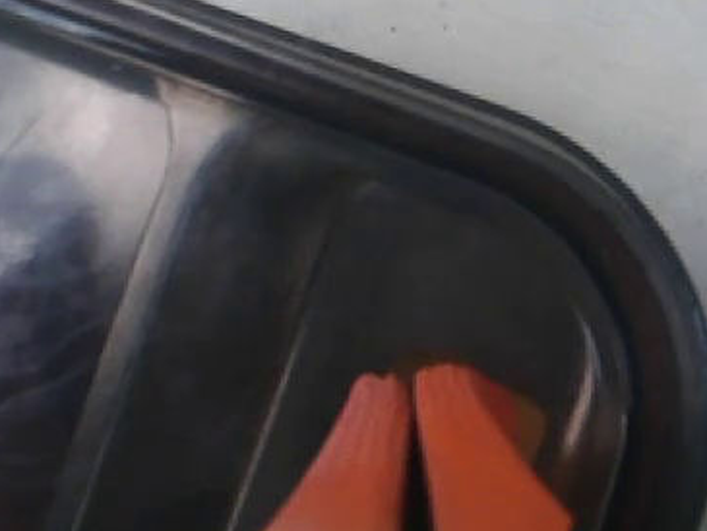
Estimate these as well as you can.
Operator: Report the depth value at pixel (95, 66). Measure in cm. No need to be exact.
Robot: 18 centimeters or so.
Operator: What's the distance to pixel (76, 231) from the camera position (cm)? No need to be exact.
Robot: The depth is 18 centimeters.
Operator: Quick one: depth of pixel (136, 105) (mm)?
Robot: Its depth is about 179 millimeters.
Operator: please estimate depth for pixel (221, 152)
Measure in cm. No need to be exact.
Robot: Somewhere near 18 centimeters.
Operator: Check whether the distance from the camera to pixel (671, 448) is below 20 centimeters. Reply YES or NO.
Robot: YES
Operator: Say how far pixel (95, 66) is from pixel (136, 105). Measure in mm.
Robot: Roughly 11 millimeters in a straight line.
